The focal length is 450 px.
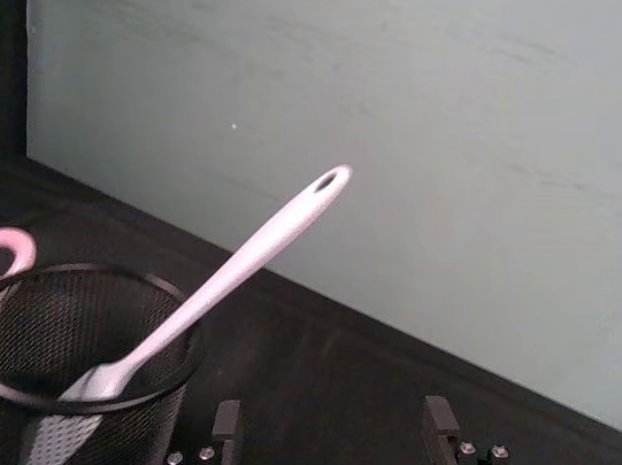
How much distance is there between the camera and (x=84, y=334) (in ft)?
0.718

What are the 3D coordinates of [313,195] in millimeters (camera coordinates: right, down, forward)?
(1, -15, 189)

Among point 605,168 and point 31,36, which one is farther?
point 31,36

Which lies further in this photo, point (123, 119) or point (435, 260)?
point (123, 119)

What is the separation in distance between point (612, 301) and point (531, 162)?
0.240m

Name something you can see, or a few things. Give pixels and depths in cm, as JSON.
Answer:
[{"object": "spoon", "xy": [247, 260], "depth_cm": 18.5}]

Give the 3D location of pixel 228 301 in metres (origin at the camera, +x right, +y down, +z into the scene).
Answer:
(-0.070, 0.059, 0.383)

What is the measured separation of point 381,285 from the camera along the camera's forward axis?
2.497 feet

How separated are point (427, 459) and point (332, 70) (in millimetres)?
537

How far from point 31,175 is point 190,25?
37.2 cm

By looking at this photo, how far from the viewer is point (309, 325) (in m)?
0.388

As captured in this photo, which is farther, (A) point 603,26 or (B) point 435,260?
(B) point 435,260

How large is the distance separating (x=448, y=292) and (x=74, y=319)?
61.9 cm

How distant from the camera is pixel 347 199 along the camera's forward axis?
0.726 m

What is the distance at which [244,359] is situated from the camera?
333 millimetres

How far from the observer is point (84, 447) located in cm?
15.3

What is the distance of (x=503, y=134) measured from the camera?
0.631 metres

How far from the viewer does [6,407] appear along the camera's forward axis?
0.142m
